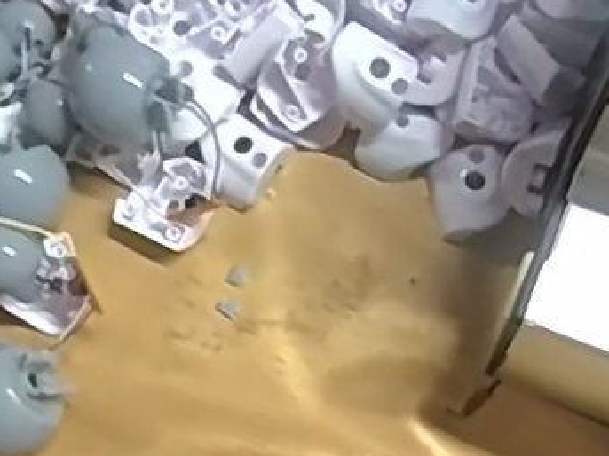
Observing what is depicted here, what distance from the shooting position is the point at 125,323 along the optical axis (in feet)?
1.204

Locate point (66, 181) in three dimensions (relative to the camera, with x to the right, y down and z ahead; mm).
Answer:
(-88, -17, 375)

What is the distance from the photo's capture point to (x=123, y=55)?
0.357m

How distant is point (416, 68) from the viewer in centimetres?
36.5

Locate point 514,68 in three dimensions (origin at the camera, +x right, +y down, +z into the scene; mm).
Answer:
(77, -59, 373)

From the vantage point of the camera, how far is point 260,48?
0.370 metres

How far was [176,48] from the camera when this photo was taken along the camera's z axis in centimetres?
38.1

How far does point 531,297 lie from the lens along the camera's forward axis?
0.283 meters

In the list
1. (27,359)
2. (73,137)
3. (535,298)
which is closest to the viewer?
(535,298)

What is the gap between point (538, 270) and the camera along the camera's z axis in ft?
0.940

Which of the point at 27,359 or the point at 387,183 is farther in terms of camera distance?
the point at 387,183

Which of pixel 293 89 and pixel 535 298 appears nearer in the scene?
pixel 535 298

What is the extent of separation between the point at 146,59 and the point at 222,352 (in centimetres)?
10.7

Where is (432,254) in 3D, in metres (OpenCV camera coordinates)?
(0.047, 0.010, 0.373)

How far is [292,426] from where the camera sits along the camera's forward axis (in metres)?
0.351

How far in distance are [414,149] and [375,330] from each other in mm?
69

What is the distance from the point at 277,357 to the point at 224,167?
7.2 centimetres

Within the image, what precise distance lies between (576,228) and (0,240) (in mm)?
191

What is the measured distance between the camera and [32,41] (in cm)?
39.1

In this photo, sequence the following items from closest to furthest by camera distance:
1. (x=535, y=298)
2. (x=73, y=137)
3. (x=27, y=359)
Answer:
(x=535, y=298)
(x=27, y=359)
(x=73, y=137)

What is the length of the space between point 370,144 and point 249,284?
0.226 ft

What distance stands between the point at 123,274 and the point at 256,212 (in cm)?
5.5

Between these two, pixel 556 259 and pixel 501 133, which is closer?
pixel 556 259
